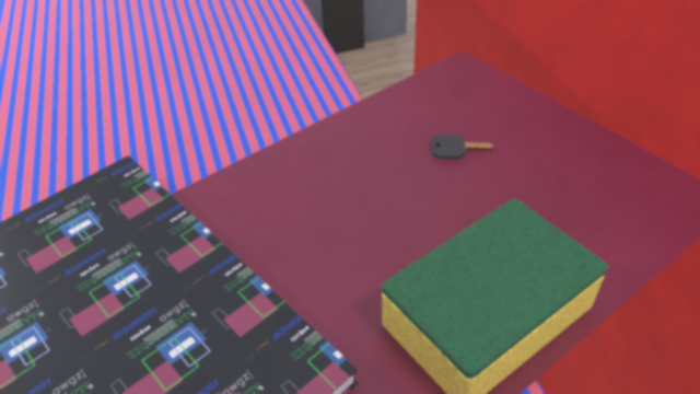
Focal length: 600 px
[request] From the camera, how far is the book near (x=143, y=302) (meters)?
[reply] Roughly 0.319 meters from the viewpoint.
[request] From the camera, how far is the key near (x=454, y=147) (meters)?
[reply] Roughly 0.414 meters from the viewpoint.
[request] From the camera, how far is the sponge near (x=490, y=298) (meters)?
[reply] Roughly 0.285 meters from the viewpoint.
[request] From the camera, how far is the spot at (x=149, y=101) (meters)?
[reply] Roughly 0.477 meters from the viewpoint.
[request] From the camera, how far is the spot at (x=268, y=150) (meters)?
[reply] Roughly 0.426 meters from the viewpoint.
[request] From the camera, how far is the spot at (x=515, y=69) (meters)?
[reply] Roughly 0.836 meters from the viewpoint.
